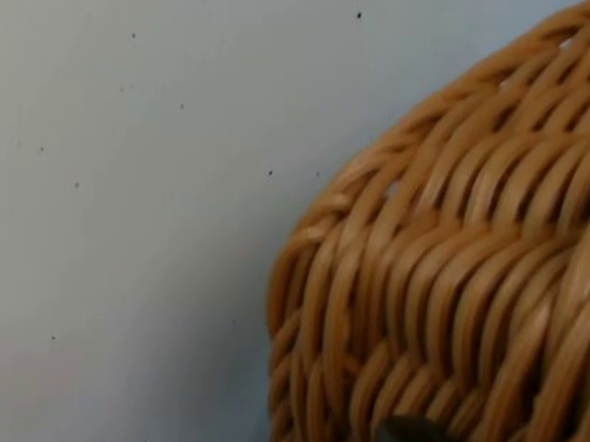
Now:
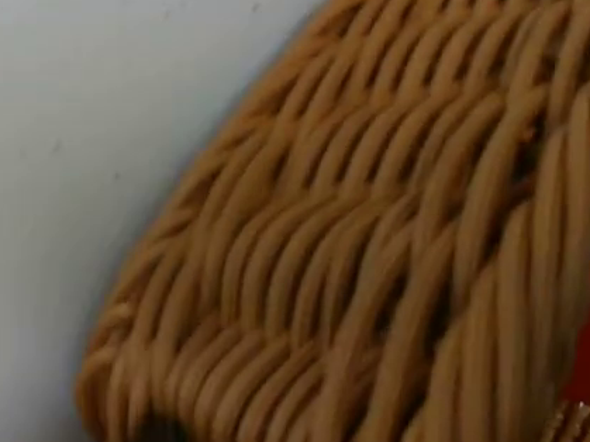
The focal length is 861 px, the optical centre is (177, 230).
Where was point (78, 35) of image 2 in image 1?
[74, 79]
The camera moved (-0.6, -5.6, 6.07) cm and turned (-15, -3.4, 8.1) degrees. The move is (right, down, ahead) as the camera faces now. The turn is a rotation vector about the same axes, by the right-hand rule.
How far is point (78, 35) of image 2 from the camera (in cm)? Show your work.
In image 1: (74, 79)
Lens distortion: small
Corrected for the turn = (74, 79) rotated by (15, 3.4, -8.1) degrees = (81, -154)
Shift in y = -154 − 35 = -189 px
Pixels from centre = -154 − 230 = -384 px
Depth = (focal length × move down − pixels from centre × move ahead) ÷ shift = (861 × (-5.6) − (-384) × 6.07) ÷ (-189) = (-4821.6 − (-2330.88)) ÷ (-189) = -2490.72 ÷ (-189) = 13.2 cm
